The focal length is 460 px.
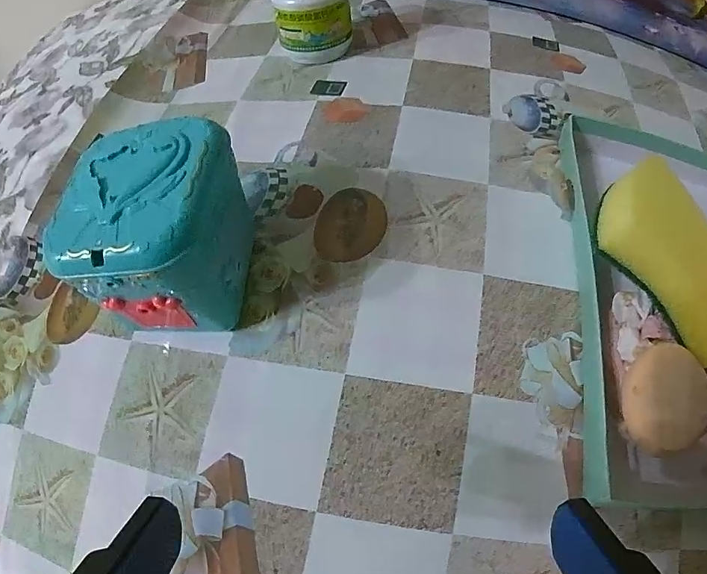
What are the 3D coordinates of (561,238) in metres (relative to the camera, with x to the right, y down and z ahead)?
(0.121, -0.032, 0.250)

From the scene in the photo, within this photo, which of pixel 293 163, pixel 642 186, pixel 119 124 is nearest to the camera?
pixel 642 186

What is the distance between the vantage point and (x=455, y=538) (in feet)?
0.575

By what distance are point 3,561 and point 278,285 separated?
23.8 cm

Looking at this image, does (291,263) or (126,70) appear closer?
(291,263)

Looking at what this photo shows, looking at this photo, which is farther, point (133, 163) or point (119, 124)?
point (119, 124)

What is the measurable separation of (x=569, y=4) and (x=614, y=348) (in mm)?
393

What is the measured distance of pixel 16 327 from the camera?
0.242 metres

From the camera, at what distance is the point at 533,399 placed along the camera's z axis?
206 millimetres

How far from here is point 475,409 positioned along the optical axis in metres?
0.206

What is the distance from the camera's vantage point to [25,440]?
0.210 metres

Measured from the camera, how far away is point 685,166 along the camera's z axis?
261 millimetres

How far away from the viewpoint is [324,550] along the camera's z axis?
0.177 metres

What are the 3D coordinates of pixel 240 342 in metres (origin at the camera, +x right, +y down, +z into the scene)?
(-0.059, 0.028, 0.232)

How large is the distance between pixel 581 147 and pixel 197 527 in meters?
0.324

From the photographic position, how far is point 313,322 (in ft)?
0.768

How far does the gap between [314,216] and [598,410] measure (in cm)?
18.5

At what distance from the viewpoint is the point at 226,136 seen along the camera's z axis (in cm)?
19.2

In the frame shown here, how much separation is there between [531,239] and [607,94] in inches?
7.38

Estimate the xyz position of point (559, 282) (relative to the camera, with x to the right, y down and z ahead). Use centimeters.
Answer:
(11.3, -0.6, 23.6)

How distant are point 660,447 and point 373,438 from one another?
13.3 cm

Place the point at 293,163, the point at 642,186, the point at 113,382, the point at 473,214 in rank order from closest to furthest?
the point at 642,186 < the point at 113,382 < the point at 473,214 < the point at 293,163
